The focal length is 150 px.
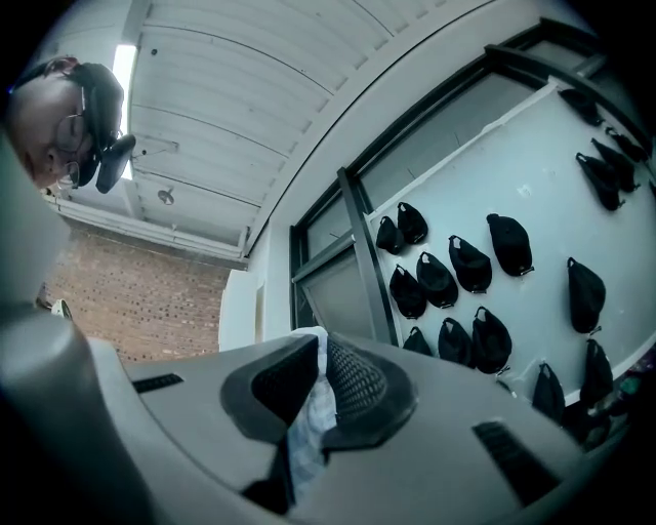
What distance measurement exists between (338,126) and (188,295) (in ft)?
8.721

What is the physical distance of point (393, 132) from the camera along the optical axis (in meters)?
0.975

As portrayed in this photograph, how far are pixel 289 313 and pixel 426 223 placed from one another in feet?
4.380

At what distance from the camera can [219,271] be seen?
2182 mm

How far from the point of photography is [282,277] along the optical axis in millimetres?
1556

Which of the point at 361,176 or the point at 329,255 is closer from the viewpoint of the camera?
the point at 329,255

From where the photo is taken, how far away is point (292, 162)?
4.580ft

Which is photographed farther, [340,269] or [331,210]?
[331,210]

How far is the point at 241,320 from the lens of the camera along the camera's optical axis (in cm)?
114.4

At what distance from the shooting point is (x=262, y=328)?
122.7cm

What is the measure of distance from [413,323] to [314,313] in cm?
100.8

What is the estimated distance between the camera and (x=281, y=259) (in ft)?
5.383

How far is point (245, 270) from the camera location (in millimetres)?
2469

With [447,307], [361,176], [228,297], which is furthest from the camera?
[361,176]

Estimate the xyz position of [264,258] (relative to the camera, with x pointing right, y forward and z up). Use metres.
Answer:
(-0.636, 1.611, -0.017)

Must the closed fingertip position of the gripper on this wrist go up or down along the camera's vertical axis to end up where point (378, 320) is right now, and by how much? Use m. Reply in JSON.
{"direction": "down", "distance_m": 0.256}

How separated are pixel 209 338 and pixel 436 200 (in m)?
2.757

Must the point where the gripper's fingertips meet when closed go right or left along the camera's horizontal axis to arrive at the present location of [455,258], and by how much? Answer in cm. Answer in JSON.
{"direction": "right", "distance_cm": 53.6}

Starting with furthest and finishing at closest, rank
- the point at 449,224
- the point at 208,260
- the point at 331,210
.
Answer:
the point at 208,260 → the point at 331,210 → the point at 449,224

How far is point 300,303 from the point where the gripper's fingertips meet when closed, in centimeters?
143.9

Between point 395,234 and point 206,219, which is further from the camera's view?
point 206,219

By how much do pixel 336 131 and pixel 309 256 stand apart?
1.289m

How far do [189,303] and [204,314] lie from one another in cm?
27.1

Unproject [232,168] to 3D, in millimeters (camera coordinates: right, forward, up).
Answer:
(-1007, 1421, 973)

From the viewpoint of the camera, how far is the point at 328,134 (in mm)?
1067

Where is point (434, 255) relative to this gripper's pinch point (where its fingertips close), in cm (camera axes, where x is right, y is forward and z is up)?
(54.0, 55.3, 6.0)

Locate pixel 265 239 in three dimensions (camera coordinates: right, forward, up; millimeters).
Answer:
(-711, 1829, 219)
